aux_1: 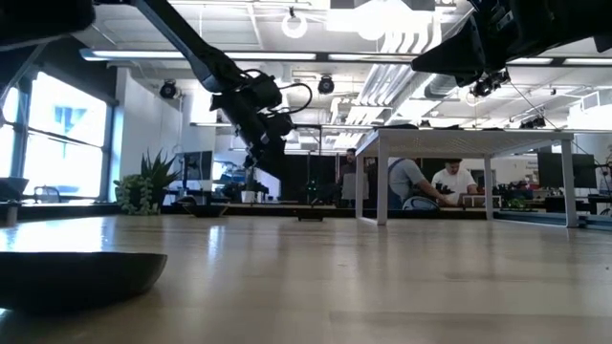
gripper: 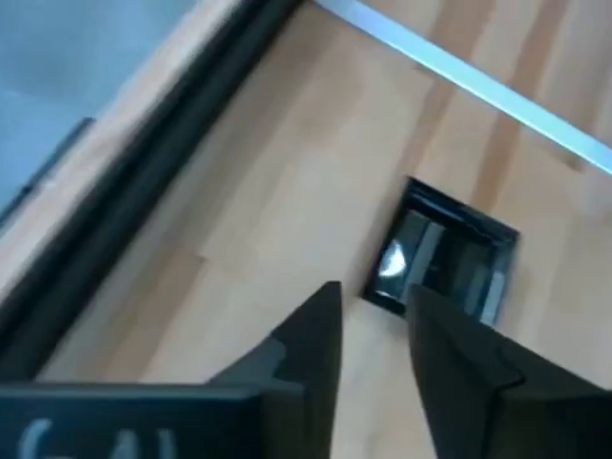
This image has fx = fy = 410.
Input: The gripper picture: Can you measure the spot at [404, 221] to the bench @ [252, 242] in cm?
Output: About 6.7 centimetres
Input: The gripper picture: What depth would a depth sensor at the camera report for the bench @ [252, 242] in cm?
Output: About 17.6 centimetres
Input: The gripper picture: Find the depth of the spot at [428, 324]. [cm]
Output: About 8.3 centimetres
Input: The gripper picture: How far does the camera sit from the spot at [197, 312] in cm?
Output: About 16.6 centimetres
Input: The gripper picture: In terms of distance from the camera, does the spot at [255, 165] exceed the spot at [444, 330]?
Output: Yes
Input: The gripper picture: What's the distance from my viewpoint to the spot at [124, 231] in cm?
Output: About 16.4 centimetres
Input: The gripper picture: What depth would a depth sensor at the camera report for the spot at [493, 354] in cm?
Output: About 6.5 centimetres
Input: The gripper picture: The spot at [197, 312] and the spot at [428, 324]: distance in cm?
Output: About 10.8 centimetres
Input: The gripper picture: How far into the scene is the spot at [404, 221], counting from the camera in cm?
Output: About 18.2 centimetres
